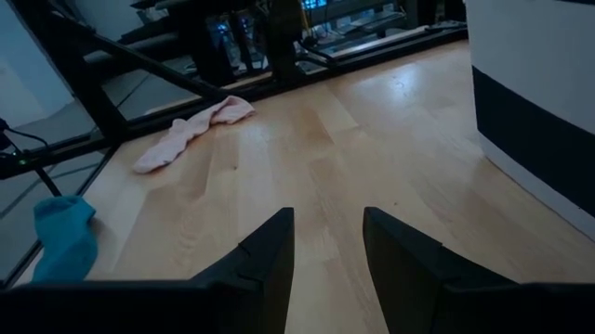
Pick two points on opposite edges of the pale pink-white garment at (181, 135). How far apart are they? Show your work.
Physical span ≈ 21.5 cm
Endpoints: (135, 163), (243, 99)
Span in pixels = √((243 - 135)² + (163 - 99)²) = 126 px
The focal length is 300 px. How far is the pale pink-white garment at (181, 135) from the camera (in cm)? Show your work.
Depth = focal length · physical span / span in pixels = 300 · 21.5 / 126 = 51.2 cm
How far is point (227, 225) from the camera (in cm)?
30.9
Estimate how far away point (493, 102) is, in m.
0.257
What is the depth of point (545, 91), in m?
0.193
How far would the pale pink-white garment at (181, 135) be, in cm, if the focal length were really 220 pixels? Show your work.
Depth = focal length · physical span / span in pixels = 220 · 21.5 / 126 = 37.5 cm
